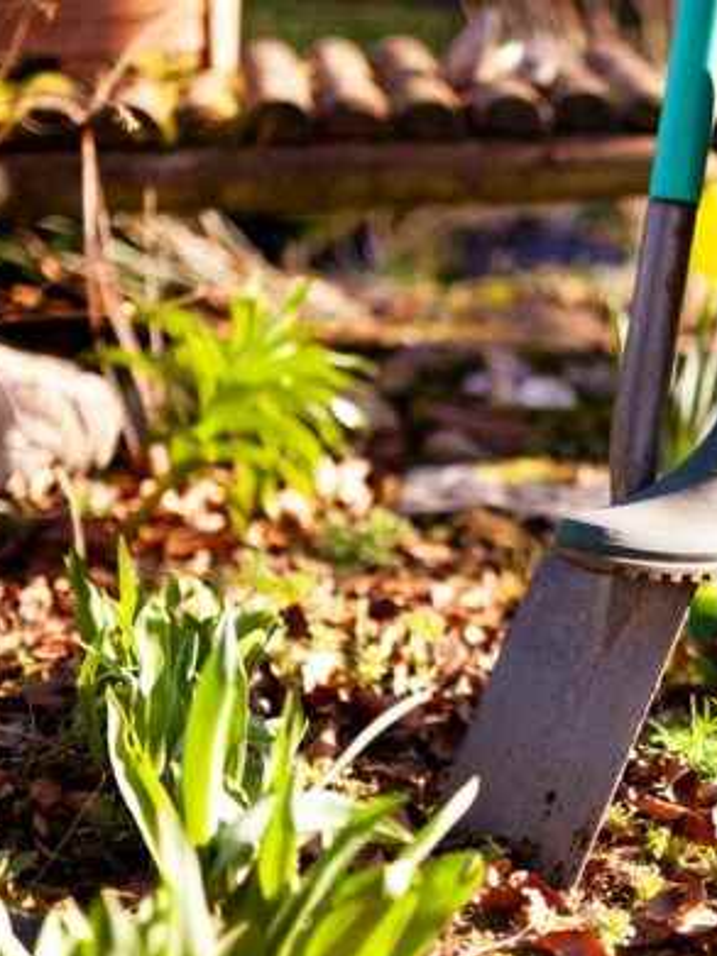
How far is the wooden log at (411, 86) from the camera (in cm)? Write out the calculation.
Endpoints: (402, 35), (433, 137)
Actual size ≈ 19.5 cm
Size in pixels = sqrt((433 - 402)^2 + (137 - 35)^2) = 107 px
Focal length ≈ 2070 px
Depth = focal length * actual size / size in pixels = 2070 * 19.5 / 107 = 377.2 cm
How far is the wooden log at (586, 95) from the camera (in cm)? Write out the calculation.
Endpoints: (575, 57), (575, 132)
Actual size ≈ 13.9 cm
Size in pixels = 132 - 57 = 75 px
Depth = focal length * actual size / size in pixels = 2070 * 13.9 / 75 = 383.6 cm
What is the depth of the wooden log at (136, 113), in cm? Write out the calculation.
Endpoints: (96, 124), (176, 124)
Actual size ≈ 13.5 cm
Size in pixels = 176 - 96 = 80 px
Depth = focal length * actual size / size in pixels = 2070 * 13.5 / 80 = 349.3 cm
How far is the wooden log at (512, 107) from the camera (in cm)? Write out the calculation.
Endpoints: (466, 107), (548, 108)
Actual size ≈ 15.2 cm
Size in pixels = sqrt((548 - 466)^2 + (108 - 107)^2) = 82 px
Depth = focal length * actual size / size in pixels = 2070 * 15.2 / 82 = 383.7 cm
